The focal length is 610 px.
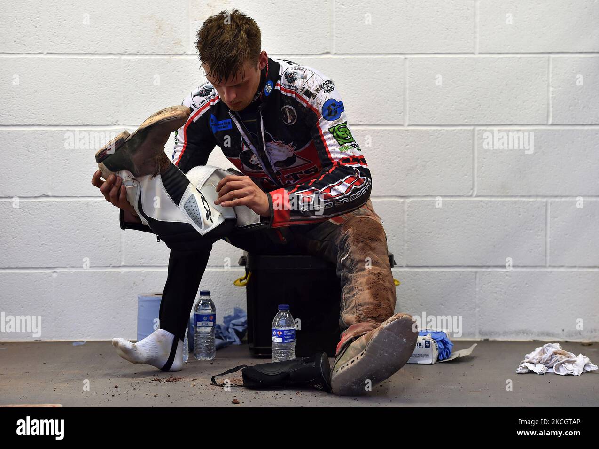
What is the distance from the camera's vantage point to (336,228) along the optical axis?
6.45ft

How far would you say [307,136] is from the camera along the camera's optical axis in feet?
6.79

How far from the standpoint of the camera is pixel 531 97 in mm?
2531

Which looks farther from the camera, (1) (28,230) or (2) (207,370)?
(1) (28,230)

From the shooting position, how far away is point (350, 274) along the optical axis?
1.84 m

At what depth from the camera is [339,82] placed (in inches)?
100

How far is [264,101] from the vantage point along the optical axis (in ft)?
6.59

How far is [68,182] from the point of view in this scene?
2.55 m

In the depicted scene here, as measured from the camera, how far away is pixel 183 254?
1.89 metres

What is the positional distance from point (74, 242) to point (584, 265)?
2.11m

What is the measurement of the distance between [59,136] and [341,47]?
4.01 feet

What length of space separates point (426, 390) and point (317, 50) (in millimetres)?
1460

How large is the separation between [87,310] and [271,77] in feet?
4.21

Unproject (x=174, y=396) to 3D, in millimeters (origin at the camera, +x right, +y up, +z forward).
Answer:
(-338, -465, 1659)

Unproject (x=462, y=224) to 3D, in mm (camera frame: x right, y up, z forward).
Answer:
(676, -1, 2546)

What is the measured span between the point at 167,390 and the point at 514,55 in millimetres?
1885

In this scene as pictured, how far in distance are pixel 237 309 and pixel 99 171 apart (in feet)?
3.19

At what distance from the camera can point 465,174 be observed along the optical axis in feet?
8.33

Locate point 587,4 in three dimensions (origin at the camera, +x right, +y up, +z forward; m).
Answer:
(1.18, 0.89, 2.50)
